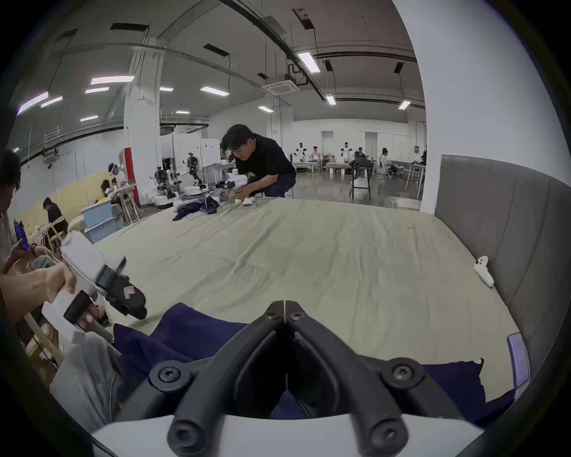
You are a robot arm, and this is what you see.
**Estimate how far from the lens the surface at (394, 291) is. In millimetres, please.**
339

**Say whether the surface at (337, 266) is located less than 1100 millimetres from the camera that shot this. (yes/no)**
yes

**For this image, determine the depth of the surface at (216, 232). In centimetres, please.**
70.1

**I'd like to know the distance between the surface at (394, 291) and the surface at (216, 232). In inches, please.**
27.0

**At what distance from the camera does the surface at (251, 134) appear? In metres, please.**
1.150

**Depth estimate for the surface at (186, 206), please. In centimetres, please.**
102.1

